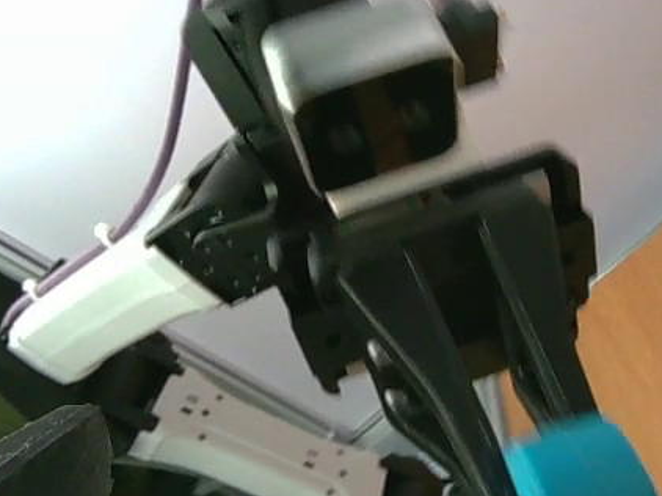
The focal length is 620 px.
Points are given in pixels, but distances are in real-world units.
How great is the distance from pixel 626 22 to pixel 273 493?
1.778 feet

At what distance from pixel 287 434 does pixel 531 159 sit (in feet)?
1.219

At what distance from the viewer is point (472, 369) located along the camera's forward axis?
203 mm

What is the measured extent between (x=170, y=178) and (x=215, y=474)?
31.3 centimetres

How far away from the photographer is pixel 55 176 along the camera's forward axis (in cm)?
71.0

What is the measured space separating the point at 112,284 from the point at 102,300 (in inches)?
0.78

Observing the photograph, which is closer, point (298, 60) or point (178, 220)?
point (298, 60)

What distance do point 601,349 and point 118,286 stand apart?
18.44 inches

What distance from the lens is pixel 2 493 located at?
7.5 centimetres

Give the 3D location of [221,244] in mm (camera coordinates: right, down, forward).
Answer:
(-49, -2, 288)

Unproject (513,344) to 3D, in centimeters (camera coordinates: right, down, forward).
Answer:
(5.7, 3.0, 18.9)

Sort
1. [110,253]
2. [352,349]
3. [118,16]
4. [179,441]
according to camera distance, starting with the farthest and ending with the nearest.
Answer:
[118,16]
[179,441]
[110,253]
[352,349]

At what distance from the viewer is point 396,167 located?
0.543ft

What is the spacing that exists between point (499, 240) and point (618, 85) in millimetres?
539

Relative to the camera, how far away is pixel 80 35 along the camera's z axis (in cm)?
61.6

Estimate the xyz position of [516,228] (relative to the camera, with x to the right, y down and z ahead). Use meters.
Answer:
(0.052, -0.006, 0.170)

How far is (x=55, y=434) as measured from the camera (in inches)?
3.37

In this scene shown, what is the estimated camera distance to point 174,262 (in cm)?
31.7

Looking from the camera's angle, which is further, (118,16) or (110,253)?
(118,16)

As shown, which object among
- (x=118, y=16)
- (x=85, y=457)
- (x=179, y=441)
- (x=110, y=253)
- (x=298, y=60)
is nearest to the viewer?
(x=85, y=457)

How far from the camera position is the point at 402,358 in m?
0.155

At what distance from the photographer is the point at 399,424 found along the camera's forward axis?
7.44 inches

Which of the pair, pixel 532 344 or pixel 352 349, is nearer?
pixel 532 344
